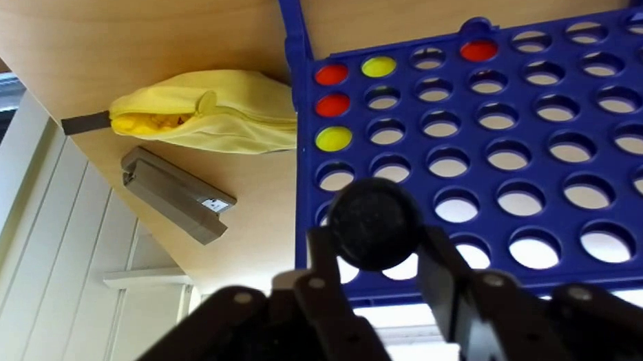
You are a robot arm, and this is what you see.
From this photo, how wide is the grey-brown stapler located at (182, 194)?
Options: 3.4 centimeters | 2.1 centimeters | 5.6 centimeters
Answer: 5.6 centimeters
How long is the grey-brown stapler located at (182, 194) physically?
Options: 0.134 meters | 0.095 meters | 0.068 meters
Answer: 0.134 meters
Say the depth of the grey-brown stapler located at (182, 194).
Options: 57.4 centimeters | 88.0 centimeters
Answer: 57.4 centimeters
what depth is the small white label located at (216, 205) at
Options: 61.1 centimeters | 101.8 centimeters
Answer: 61.1 centimeters
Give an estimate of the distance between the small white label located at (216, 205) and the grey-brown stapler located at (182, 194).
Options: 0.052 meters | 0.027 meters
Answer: 0.052 meters
